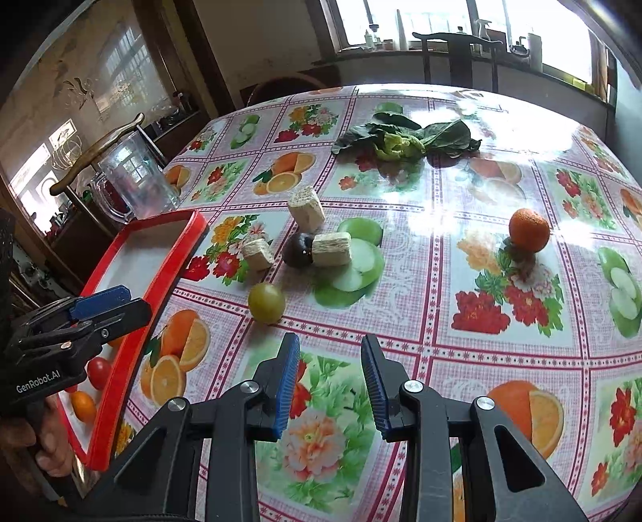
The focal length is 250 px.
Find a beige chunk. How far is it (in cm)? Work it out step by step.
Pixel: (304, 203)
Opposite edges: (293, 217), (320, 203)
Apparent span = √((320 - 293)² + (217 - 203)²) = 30 px
Physical span ≈ 2.5 cm
Depth = focal length × physical span / apparent span = 250 × 2.5 / 30 = 20.8 cm
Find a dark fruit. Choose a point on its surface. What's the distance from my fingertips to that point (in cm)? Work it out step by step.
Where the fingertips would meet: at (329, 344), depth ≈ 12.9 cm
Dark fruit: at (297, 251), depth ≈ 17.7 cm
Ahead = object depth - fingertip depth = 17.7 - 12.9 = 4.8 cm
Right of the fingertips ≈ -2.3 cm
Down from the fingertips ≈ -5.5 cm
Straight-line distance = √(ahead² + right² + down²) = √(4.8² + (-2.3)² + (-5.5)²) = 7.7 cm
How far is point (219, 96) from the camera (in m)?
1.290
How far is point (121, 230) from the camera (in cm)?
29.3
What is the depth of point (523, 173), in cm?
18.9
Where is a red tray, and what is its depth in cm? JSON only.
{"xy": [145, 258], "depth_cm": 26.4}
